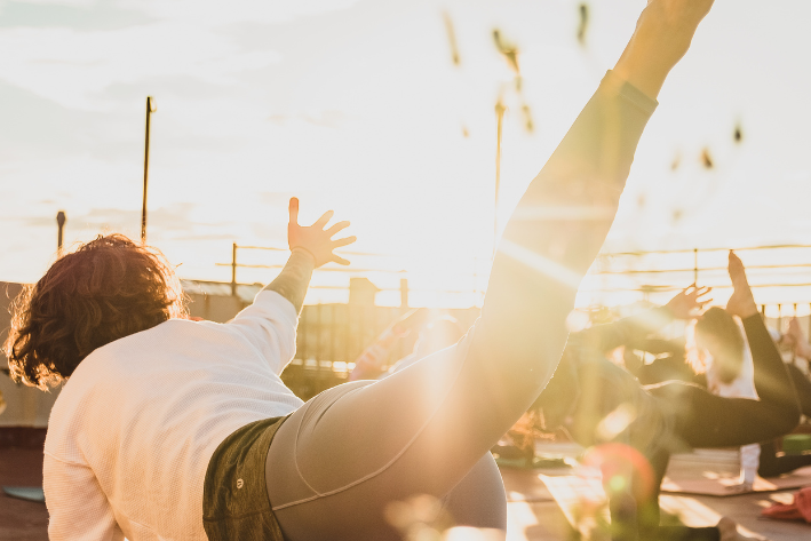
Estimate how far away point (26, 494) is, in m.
8.79
